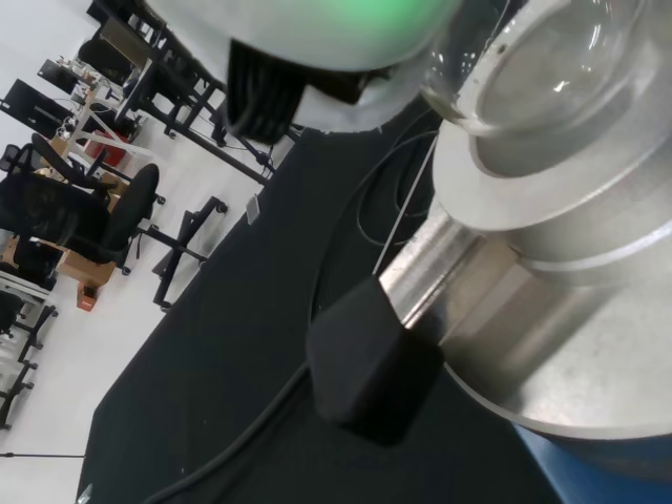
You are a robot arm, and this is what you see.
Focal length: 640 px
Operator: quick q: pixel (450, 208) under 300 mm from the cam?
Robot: Yes
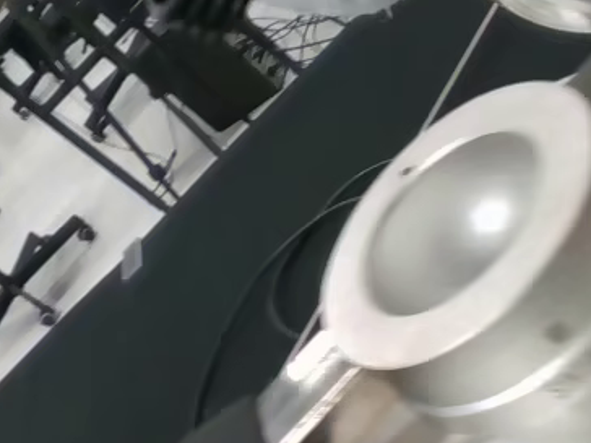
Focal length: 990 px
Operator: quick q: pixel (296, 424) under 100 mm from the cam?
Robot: No
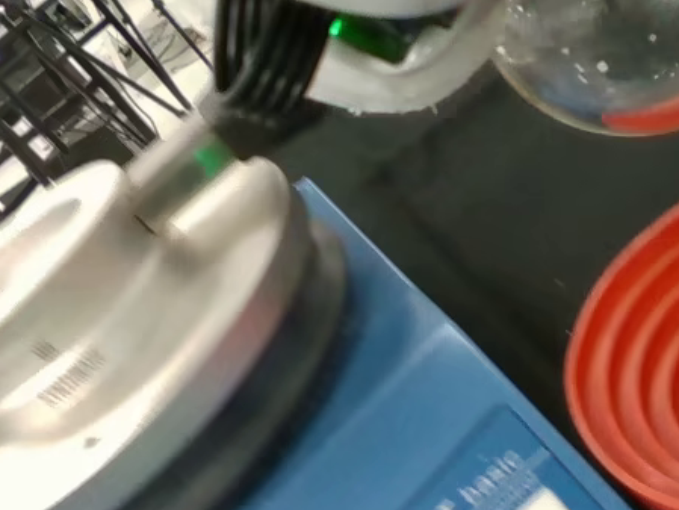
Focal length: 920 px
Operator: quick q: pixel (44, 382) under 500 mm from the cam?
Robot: Yes
